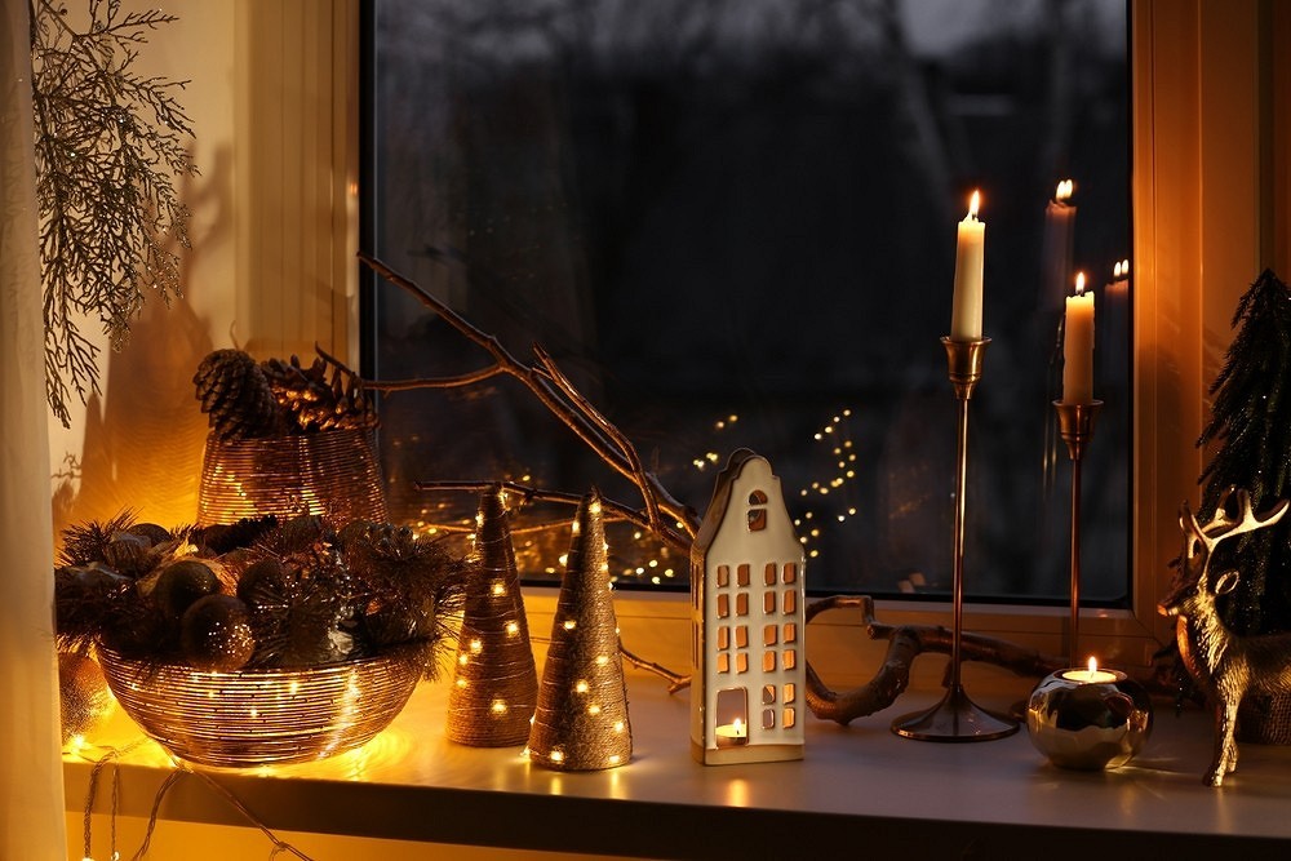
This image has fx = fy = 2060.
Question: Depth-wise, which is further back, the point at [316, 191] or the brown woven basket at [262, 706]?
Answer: The point at [316, 191] lies farther out.

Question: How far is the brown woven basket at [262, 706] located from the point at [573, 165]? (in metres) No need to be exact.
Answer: Straight line: 0.5 metres.

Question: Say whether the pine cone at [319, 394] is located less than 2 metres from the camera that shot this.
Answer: yes

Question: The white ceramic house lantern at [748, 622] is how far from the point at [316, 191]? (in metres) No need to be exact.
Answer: About 0.6 metres.

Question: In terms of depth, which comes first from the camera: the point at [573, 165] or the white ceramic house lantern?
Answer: Looks like the white ceramic house lantern.

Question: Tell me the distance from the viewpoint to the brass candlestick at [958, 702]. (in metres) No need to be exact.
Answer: The depth is 1.5 metres.

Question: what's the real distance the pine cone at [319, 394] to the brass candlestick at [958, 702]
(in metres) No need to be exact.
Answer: Straight line: 0.5 metres.

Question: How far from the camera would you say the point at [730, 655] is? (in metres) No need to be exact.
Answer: The point at [730, 655] sits about 1.4 metres away.

